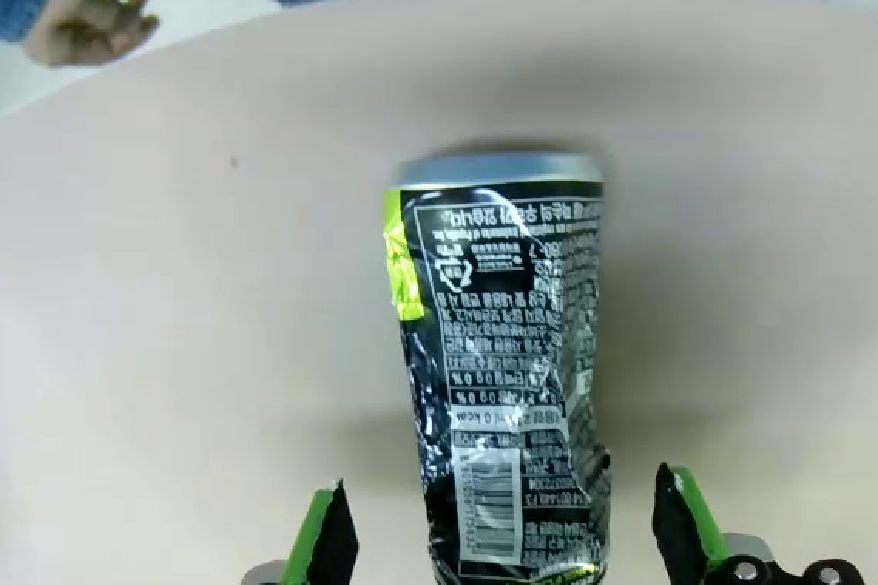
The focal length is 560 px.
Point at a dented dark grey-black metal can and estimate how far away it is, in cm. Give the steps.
Position in the image: (500, 385)
Endpoints: (410, 386), (592, 381)
Size in the image = √((592 − 410)² + (386 − 381)²) = 182 px
True size ≈ 4.3 cm
Depth = focal length × true size / size in the image = 560 × 4.3 / 182 = 13.2 cm
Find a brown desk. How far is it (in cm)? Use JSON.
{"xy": [175, 321], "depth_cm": 17.3}
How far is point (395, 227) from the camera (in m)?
0.116
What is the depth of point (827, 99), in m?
0.126
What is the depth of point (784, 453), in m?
0.159
